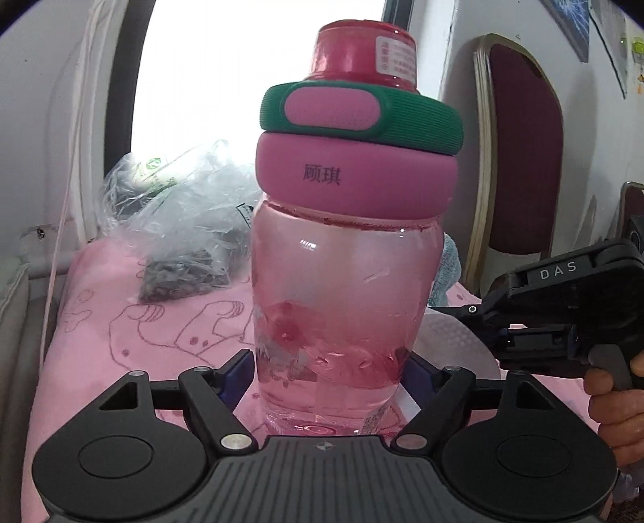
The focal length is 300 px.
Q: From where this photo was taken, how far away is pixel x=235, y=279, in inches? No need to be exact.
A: about 10 in
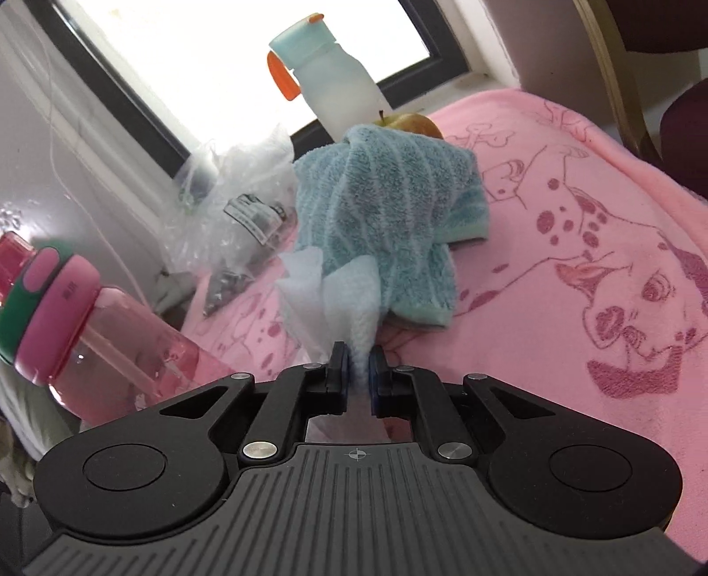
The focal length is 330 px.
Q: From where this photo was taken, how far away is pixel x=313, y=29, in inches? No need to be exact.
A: about 8 in
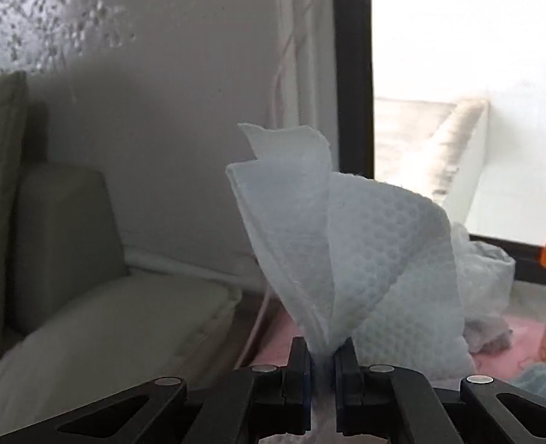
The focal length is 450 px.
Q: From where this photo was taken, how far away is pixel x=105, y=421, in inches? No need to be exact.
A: about 3 in
